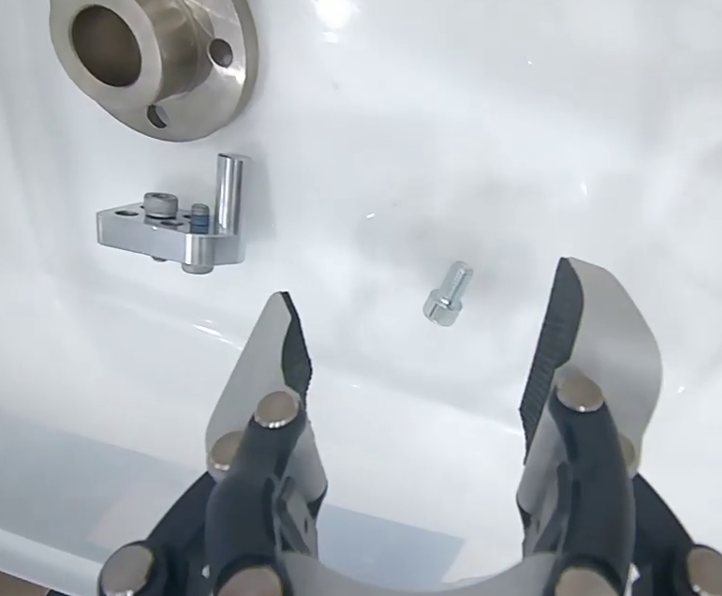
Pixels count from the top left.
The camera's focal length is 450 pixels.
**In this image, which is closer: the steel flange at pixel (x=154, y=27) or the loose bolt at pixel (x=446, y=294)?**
The steel flange.

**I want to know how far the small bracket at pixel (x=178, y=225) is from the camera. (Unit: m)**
Approx. 0.162 m.

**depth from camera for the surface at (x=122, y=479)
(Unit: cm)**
Approx. 31.1 cm.

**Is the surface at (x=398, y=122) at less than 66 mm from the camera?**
No.

